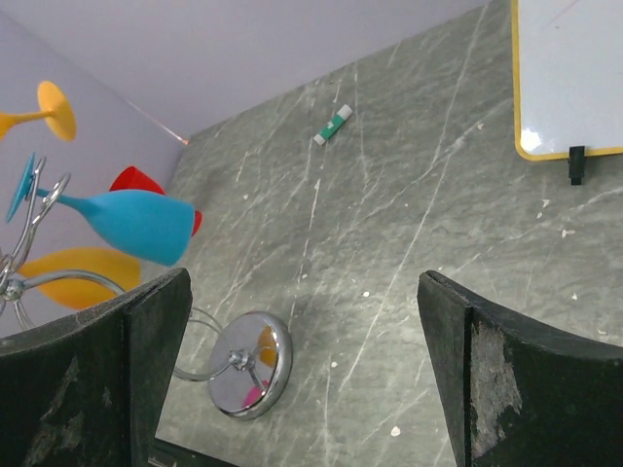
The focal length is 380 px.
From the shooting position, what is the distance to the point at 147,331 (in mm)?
111

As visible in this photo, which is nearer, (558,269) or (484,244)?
(558,269)

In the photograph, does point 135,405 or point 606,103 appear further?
point 606,103

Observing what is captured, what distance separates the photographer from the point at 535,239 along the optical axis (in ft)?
1.296

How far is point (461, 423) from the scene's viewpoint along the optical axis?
105 millimetres

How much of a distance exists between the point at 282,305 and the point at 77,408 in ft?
1.599

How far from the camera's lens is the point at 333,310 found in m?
0.503

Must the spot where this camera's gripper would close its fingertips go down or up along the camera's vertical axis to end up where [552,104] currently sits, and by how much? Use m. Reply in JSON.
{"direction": "up", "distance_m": 0.147}

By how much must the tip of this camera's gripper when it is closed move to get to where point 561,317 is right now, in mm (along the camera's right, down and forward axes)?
(227, 63, 201)

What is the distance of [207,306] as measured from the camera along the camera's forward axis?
66.0 centimetres

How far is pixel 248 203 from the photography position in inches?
28.82

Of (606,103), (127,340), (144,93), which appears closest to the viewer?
(127,340)

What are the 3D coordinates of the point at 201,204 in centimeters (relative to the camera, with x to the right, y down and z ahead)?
(-25.8, -5.7, 83.9)

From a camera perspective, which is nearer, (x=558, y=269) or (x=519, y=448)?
(x=519, y=448)

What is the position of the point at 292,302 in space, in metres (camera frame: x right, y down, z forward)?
(-0.038, 0.103, 0.552)

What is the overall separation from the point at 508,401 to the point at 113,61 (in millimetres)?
1013

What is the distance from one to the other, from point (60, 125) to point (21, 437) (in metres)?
0.516

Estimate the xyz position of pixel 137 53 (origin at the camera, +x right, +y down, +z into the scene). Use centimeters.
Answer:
(-39.3, -38.3, 82.2)

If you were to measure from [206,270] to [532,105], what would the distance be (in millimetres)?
574

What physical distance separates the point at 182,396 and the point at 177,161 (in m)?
0.669

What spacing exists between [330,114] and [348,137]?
8.9cm

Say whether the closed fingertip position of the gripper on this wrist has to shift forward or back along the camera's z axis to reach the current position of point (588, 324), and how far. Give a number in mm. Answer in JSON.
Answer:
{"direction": "forward", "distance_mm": 186}

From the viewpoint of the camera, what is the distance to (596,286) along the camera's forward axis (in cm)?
34.5

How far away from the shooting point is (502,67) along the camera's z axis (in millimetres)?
526

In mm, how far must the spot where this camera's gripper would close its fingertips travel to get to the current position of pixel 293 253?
449

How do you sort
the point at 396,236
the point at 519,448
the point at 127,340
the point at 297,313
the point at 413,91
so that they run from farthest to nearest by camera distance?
the point at 413,91
the point at 297,313
the point at 396,236
the point at 127,340
the point at 519,448

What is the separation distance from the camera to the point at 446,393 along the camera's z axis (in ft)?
0.385
